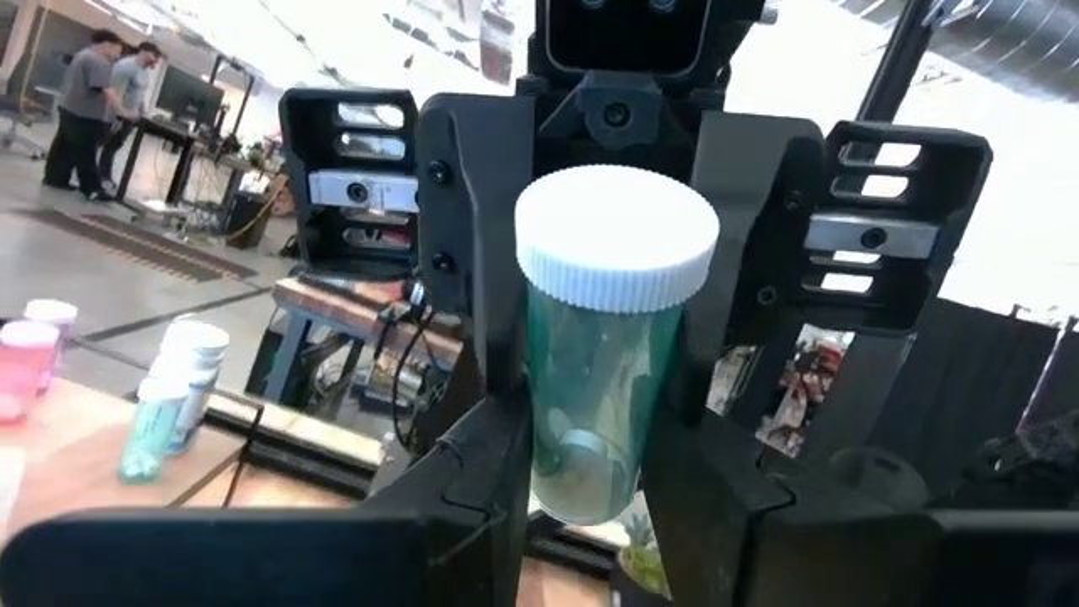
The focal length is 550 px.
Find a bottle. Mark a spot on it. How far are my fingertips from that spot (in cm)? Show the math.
Where the fingertips would meet: at (593, 403), depth ≈ 11.0 cm
Bottle: at (162, 393), depth ≈ 34.3 cm
Forward = object depth − fingertip depth = 34.3 − 11.0 = 23.3 cm
Right of the fingertips ≈ -25.1 cm
Down from the fingertips ≈ 3.5 cm
Distance = √(forward² + right² + down²) = √(23.3² + (-25.1)² + 3.5²) = 34.4 cm
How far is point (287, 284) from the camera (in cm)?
167.2
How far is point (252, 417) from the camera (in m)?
0.754
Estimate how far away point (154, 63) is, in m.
4.199
